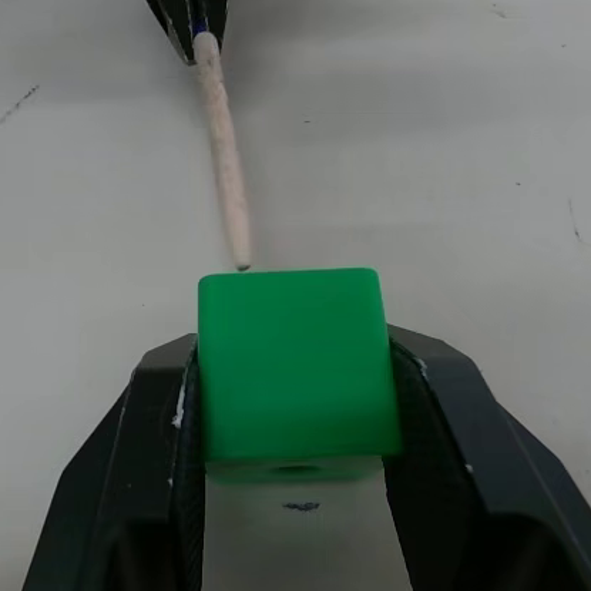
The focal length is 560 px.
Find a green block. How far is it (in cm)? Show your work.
Position in the image: (299, 366)
Opposite edges: (201, 381), (390, 369)
Size in pixels = √((390 − 201)² + (381 − 369)²) = 189 px
Physical size ≈ 2.6 cm
Depth = focal length × physical size / size in pixels = 560 × 2.6 / 189 = 7.7 cm
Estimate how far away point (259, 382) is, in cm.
7.6
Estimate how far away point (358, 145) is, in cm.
12.2
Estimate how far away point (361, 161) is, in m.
0.120
